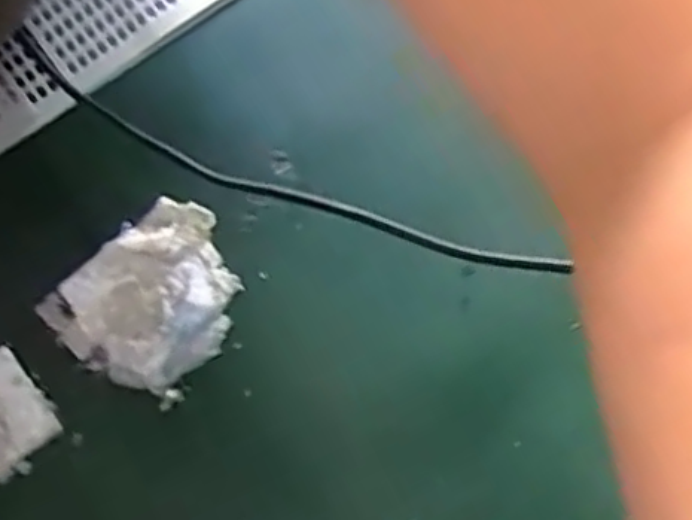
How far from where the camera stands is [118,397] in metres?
0.323

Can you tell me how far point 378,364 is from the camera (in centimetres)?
33.4

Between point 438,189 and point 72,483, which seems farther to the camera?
point 438,189

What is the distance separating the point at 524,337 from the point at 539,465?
44 millimetres

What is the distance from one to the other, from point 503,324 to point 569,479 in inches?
2.21

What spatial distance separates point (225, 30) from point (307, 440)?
0.154m

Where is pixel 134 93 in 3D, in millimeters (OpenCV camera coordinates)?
(-78, -62, 348)

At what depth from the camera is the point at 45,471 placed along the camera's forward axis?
1.040 feet

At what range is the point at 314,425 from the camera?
326mm

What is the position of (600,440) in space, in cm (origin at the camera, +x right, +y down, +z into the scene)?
(8.6, 6.1, 32.3)

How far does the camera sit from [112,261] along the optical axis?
330 millimetres

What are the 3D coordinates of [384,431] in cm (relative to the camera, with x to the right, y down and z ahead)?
(1.3, 5.9, 32.8)

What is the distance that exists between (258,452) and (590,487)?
111mm

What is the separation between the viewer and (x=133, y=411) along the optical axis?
0.322 metres

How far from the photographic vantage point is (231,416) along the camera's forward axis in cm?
32.3

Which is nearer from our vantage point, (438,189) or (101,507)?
(101,507)

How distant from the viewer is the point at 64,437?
320 mm

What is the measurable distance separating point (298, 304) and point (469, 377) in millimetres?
65

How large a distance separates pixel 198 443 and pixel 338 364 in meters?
0.055

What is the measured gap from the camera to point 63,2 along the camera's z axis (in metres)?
0.351
